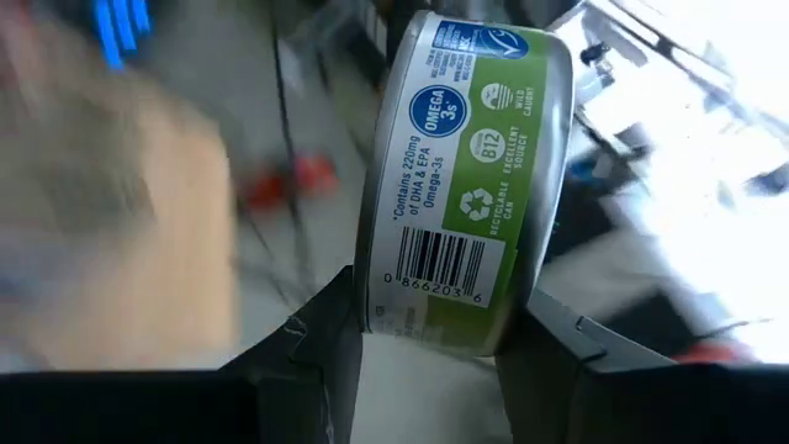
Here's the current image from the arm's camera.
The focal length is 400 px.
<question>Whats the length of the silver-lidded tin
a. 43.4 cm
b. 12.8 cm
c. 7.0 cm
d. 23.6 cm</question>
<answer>c</answer>
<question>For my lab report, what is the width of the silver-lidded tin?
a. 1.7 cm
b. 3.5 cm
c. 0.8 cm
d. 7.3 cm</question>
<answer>b</answer>
